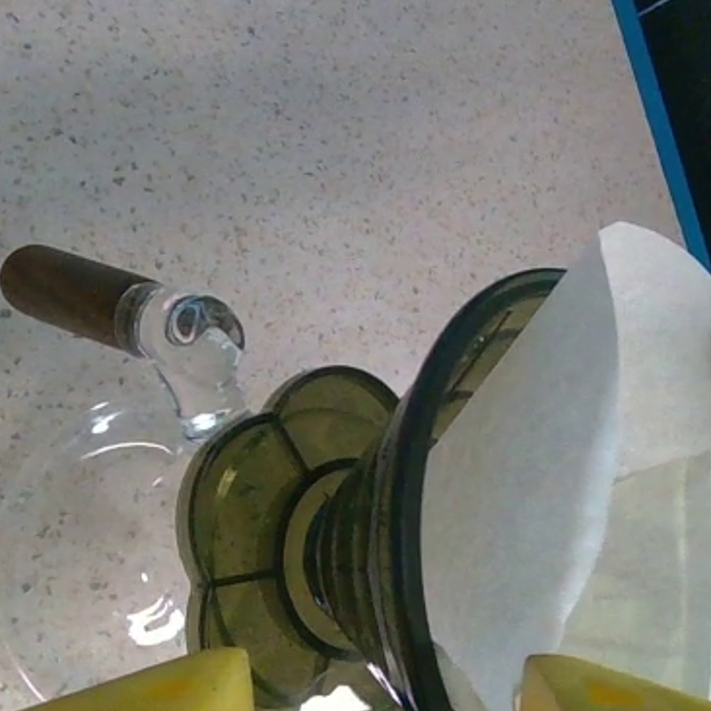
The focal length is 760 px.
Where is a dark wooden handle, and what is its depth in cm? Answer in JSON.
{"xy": [67, 290], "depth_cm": 20.2}
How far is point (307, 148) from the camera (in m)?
0.358
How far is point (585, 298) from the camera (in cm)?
11.5
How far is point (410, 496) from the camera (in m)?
0.107
